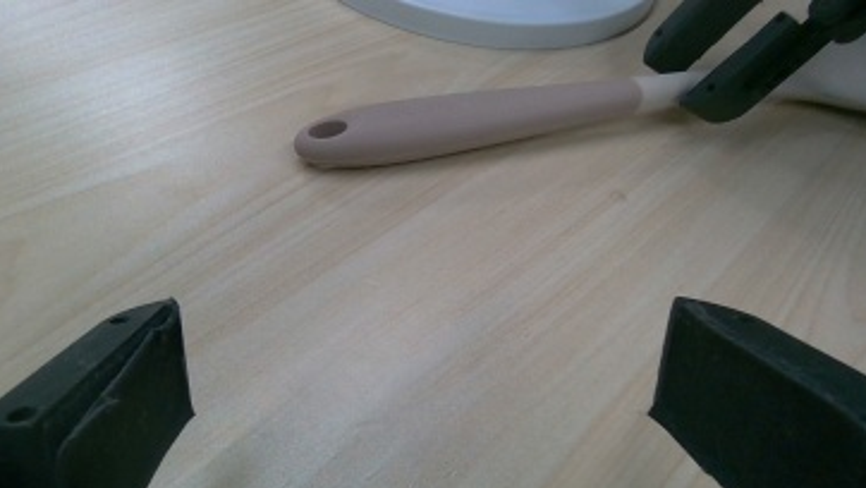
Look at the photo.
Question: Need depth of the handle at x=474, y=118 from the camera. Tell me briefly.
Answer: The depth of the handle at x=474, y=118 is 17.9 cm.

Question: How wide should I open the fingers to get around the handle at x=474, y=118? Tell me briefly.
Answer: To fit around the handle at x=474, y=118, the fingers should spread 1.9 cm.

